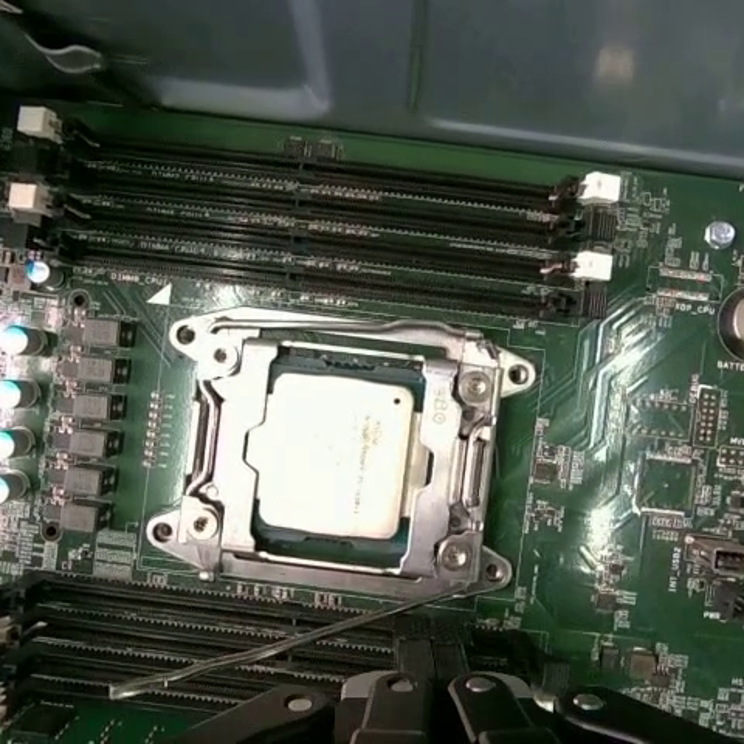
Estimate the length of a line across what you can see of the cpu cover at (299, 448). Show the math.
Actual size ≈ 8.2 cm
Endpoints: (191, 436), (490, 471)
Size in pixels = √((490 − 191)² + (471 − 436)²) = 301 px
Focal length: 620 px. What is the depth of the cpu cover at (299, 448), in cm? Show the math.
Distance = focal length × actual size / size in pixels = 620 × 8.2 / 301 = 16.9 cm
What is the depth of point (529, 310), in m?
0.17
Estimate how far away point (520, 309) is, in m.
0.17
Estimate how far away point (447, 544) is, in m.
0.17
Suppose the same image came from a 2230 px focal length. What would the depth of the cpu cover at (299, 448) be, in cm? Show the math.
Distance = focal length × actual size / size in pixels = 2230 × 8.2 / 301 = 60.8 cm
